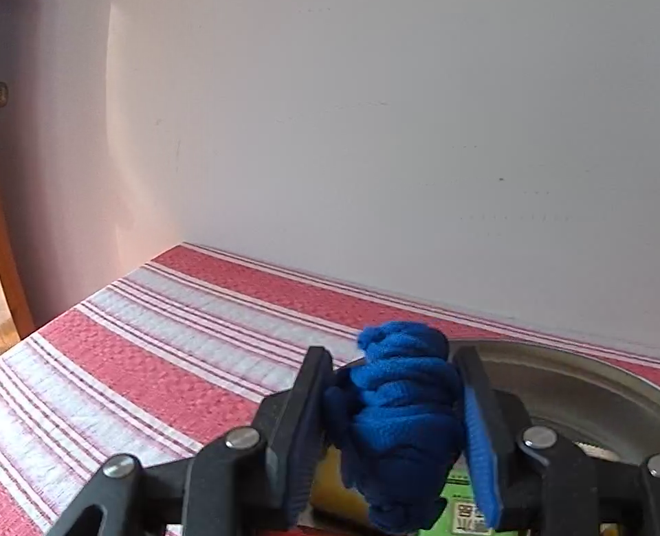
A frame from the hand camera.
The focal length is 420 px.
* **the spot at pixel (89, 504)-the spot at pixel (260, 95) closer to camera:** The spot at pixel (89, 504)
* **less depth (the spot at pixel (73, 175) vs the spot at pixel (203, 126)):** The spot at pixel (203, 126)
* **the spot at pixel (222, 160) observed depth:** 17.5 inches
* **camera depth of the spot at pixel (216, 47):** 15.5 inches
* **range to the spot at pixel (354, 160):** 15.2 inches
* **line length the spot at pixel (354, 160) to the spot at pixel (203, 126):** 7.2 inches
